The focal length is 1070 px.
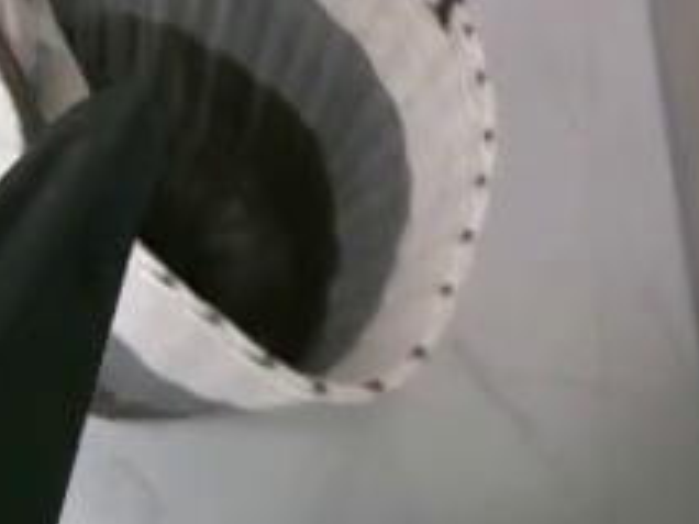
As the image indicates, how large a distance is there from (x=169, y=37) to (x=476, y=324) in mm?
463

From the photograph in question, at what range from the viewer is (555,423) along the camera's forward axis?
1205 millimetres

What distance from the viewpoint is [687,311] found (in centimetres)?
132.3

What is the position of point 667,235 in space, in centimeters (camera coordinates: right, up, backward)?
(41.5, 3.5, -136.2)

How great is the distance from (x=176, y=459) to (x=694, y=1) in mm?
932

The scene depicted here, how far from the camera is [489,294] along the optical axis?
123.5 cm

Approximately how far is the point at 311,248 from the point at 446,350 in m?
0.240

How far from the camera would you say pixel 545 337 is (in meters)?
1.242

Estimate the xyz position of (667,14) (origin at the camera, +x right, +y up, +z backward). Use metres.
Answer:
(0.461, 0.359, -1.481)

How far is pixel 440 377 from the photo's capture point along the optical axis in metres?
1.173

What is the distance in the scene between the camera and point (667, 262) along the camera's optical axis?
1.344 metres

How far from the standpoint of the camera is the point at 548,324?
1.249 metres

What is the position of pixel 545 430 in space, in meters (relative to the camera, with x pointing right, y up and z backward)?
(0.220, -0.185, -1.198)

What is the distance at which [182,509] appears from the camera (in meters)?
1.042

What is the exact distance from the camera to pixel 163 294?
0.641 metres

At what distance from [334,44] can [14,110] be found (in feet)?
1.118

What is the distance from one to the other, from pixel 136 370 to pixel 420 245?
0.220 meters
